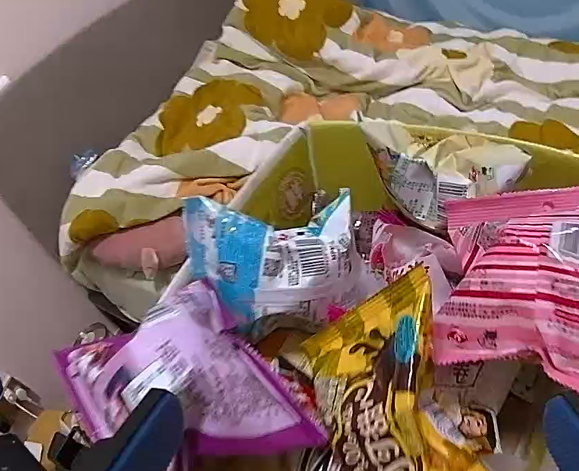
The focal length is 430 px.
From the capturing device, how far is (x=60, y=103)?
37.56 inches

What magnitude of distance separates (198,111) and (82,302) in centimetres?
64.4

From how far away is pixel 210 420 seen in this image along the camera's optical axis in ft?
0.583

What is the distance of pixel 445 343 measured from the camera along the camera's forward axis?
17.9 centimetres

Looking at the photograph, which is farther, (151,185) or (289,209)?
(151,185)

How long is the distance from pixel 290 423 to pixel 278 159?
0.760 feet

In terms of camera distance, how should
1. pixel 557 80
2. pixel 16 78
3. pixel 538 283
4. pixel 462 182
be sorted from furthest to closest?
pixel 16 78 > pixel 557 80 > pixel 462 182 > pixel 538 283

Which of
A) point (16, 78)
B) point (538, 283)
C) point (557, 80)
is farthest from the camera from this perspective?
point (16, 78)

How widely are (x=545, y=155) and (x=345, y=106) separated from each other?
696 millimetres

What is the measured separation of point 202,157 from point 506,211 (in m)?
0.670

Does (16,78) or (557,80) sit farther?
(16,78)

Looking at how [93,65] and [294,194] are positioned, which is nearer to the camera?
[294,194]

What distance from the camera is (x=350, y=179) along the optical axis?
37.0 centimetres

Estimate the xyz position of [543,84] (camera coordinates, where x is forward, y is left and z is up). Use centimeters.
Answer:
(75.3, -52.1, 33.6)

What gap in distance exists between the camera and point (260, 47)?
102.6cm

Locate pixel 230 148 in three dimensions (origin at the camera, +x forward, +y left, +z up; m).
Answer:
(0.794, 0.113, 0.163)

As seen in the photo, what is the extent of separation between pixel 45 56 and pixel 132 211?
0.557m

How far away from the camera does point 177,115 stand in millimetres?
965

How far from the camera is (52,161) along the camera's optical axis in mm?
967

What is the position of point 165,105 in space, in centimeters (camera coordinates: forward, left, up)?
(98.7, 30.9, 31.7)

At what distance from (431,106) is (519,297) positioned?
740 millimetres

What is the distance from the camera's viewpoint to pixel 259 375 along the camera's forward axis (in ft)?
0.594

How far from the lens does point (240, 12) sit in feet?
3.357
